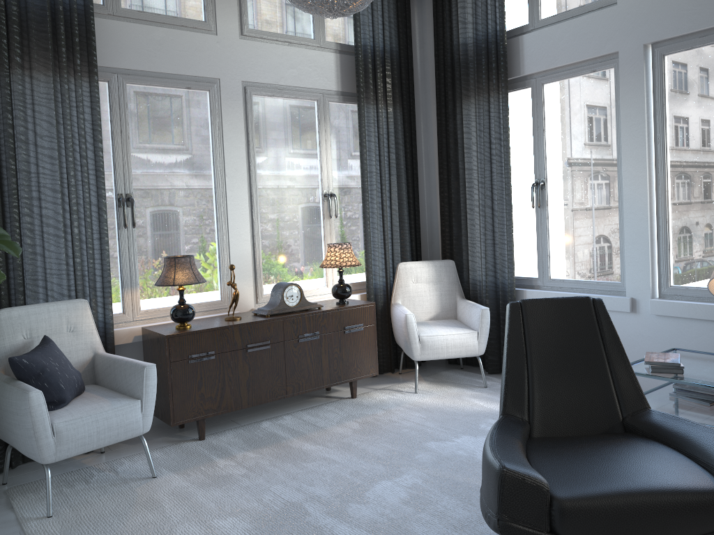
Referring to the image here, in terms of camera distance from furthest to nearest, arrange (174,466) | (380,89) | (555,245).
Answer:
(380,89)
(555,245)
(174,466)

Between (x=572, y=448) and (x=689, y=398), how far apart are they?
3.74ft

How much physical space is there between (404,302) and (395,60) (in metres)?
1.80

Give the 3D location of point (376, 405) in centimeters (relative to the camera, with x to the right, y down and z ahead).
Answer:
(12, 101, 383)

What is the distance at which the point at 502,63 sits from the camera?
4231 mm

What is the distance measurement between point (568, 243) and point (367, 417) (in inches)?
69.3

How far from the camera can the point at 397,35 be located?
184 inches

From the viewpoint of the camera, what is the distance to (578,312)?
2394mm

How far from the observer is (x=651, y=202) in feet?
11.9

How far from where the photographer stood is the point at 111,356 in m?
3.11

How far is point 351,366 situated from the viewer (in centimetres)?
392

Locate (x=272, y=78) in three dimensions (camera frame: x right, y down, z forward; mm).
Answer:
(-566, -1099, 4128)

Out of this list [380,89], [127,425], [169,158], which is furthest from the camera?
[380,89]

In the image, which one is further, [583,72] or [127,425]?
[583,72]

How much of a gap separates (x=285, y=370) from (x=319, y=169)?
1.48 metres

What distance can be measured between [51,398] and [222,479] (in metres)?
0.84

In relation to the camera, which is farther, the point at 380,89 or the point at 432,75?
the point at 432,75

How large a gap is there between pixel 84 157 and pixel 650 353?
9.93 ft

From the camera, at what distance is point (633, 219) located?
3.68 meters

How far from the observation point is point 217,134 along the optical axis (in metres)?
3.88

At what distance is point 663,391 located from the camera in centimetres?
305

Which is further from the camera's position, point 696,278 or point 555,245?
point 555,245

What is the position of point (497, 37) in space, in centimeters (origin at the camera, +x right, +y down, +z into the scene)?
(98, -142, 429)
